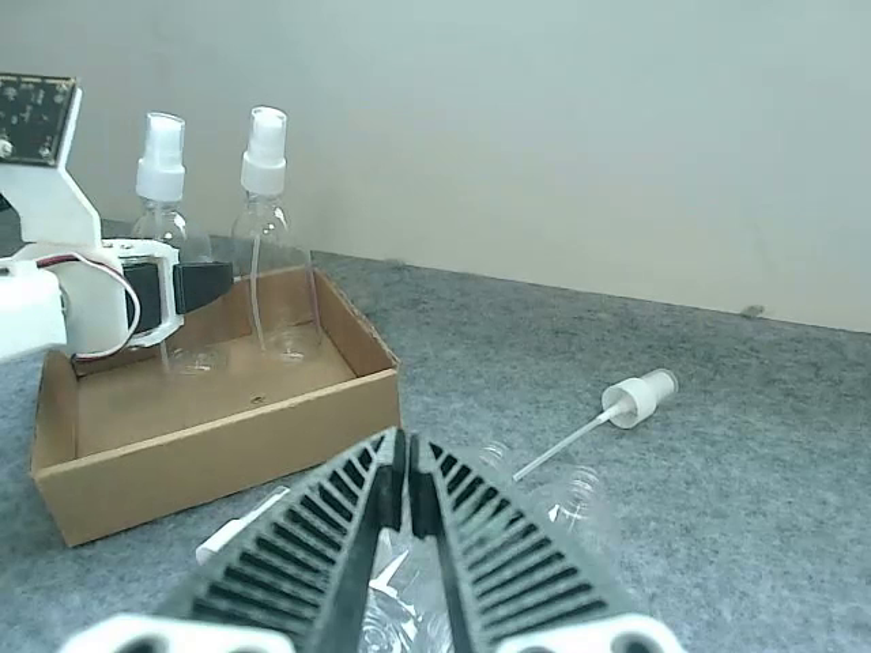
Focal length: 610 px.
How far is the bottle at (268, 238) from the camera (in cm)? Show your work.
Real size: about 13.7 cm
Endpoints: (250, 133), (289, 361)
Size in pixels = sqrt((289 - 250)^2 + (361 - 133)^2) = 231 px
Distance from the camera = focal length * real size / size in pixels = 610 * 13.7 / 231 = 36.2 cm
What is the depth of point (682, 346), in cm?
38.2
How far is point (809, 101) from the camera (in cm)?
34.5
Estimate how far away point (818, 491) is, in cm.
27.5
